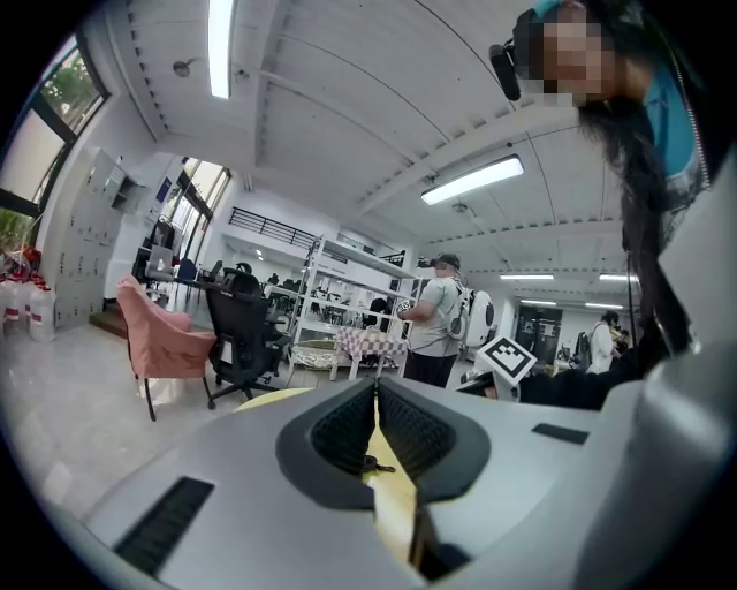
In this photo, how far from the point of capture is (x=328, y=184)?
258.0 centimetres

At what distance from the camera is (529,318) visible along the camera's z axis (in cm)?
479.0

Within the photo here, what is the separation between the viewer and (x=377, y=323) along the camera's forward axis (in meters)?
5.222

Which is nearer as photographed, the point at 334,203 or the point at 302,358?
the point at 302,358

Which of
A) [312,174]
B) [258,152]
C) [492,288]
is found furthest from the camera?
[492,288]

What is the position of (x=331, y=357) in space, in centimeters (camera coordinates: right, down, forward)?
(-40.5, 64.2, 167.2)

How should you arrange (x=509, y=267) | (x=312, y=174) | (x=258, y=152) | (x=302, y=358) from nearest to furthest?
(x=302, y=358)
(x=258, y=152)
(x=312, y=174)
(x=509, y=267)

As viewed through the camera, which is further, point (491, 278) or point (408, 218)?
point (491, 278)

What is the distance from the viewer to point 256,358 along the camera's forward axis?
1.069m

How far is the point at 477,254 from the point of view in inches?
143.37

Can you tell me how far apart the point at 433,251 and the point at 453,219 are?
4.130 feet

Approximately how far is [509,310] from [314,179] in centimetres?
653.7

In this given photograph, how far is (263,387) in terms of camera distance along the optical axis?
4.323 feet

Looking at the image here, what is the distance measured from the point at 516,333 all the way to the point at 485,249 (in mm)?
3926

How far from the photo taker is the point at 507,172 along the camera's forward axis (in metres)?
1.126

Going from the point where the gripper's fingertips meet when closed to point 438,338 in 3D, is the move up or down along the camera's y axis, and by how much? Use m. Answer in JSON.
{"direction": "down", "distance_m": 0.288}

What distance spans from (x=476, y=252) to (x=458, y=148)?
2.829 meters

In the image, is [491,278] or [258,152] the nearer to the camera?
[258,152]

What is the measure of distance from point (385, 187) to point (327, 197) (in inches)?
42.13

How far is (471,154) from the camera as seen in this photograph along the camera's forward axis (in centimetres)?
141.2

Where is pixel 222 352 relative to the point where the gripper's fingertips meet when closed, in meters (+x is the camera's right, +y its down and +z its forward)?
(-1.047, 0.353, 0.860)

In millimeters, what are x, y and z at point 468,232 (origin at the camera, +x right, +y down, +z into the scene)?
(1834, -1176, 2958)

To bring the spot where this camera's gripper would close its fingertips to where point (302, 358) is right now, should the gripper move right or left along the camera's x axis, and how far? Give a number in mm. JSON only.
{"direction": "left", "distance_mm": 635}

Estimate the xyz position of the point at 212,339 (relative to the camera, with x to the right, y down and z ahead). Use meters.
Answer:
(-1.132, 0.323, 0.968)

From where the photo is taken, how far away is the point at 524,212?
1.901 m

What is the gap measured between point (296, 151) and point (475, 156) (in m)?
2.233

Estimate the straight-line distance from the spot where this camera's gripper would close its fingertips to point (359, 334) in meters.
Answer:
1.780
